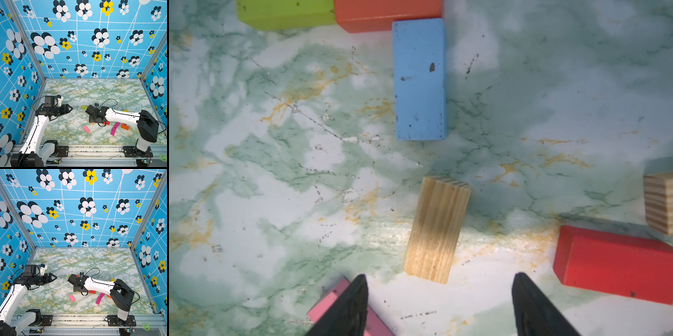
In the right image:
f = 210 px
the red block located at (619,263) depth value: 12.1 centimeters.
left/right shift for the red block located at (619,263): Right: 10.3 centimeters.
